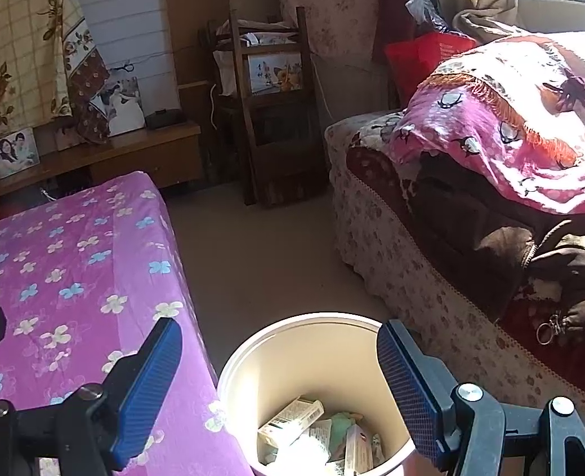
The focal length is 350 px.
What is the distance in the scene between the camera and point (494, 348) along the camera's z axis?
0.548 meters

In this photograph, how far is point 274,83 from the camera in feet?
4.782

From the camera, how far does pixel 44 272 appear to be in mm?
478

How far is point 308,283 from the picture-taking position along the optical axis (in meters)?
1.125

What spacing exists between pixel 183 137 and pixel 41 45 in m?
0.880

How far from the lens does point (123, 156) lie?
4.614ft

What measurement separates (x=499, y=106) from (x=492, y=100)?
1.7 cm

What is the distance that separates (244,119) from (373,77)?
66.3 cm

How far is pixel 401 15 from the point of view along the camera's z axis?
1.085 meters

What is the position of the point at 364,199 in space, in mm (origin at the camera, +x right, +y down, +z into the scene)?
(187, -99, 886)

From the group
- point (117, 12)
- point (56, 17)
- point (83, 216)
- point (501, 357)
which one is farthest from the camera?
point (117, 12)

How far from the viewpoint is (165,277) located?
0.458m

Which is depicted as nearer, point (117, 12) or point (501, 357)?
point (501, 357)

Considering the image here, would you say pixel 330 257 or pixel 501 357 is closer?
pixel 501 357

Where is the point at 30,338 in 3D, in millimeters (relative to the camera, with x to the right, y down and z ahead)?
(-345, 136, 348)

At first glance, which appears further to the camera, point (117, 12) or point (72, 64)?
point (117, 12)

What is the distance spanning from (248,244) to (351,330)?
2.976ft

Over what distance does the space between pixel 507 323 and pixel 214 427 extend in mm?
478

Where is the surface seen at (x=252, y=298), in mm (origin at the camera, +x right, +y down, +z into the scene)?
(-125, 190, 1079)

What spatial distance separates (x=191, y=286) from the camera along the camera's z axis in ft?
3.757

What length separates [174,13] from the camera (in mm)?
1466

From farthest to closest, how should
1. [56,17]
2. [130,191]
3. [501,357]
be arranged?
[56,17], [130,191], [501,357]

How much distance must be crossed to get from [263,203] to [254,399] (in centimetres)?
117.7
